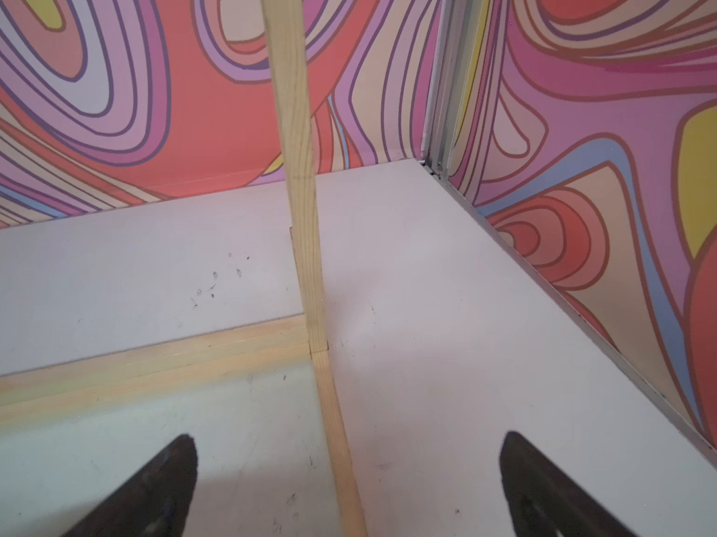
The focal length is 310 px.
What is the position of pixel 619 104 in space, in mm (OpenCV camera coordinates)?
(218, -128, 269)

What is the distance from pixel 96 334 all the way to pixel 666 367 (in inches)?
19.37

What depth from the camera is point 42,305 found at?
0.959ft

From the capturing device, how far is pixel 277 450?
0.209 m

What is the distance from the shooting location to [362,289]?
30.9cm

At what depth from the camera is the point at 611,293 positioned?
30.4 cm

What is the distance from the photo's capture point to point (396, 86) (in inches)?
17.93

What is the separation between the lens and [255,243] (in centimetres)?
35.6

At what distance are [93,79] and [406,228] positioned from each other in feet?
1.294

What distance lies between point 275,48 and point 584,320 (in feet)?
1.210

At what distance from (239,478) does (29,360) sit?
0.699ft

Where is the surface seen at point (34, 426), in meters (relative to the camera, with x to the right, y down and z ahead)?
(-0.232, 0.106, 0.217)

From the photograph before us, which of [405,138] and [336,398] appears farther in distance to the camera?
[405,138]

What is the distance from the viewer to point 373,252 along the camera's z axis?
34.7cm

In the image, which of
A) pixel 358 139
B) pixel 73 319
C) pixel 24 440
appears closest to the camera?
pixel 24 440

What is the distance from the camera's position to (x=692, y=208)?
233 millimetres

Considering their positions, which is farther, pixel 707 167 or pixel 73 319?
pixel 73 319

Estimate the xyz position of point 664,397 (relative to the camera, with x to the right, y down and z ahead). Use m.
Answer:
(0.262, 0.104, 0.274)

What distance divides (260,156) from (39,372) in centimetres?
34.4

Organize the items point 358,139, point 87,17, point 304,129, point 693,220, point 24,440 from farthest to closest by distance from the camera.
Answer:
point 358,139 > point 87,17 > point 693,220 > point 24,440 > point 304,129

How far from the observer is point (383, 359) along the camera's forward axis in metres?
0.255

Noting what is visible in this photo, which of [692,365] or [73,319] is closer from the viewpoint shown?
[692,365]

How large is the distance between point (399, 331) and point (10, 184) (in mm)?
510
